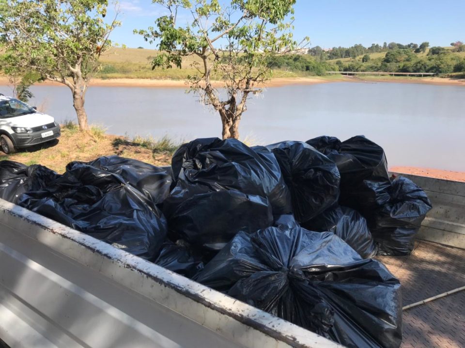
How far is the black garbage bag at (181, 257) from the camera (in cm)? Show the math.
Edges: (160, 249), (202, 268)
Real span ≈ 24.2 cm
Span in the image = √((202 - 160)² + (268 - 249)²) = 46 px
Focal length ≈ 380 px
Distance = focal length · real span / span in the image = 380 · 24.2 / 46 = 199.9 cm
